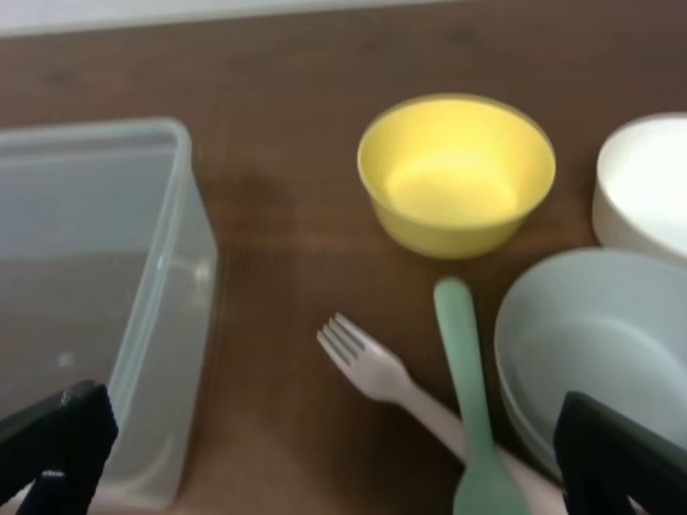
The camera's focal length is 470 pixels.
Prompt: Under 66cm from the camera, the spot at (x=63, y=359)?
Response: Yes

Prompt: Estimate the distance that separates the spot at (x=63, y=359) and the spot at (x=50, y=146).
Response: About 12.6cm

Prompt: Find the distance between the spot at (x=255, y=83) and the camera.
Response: About 43.5cm

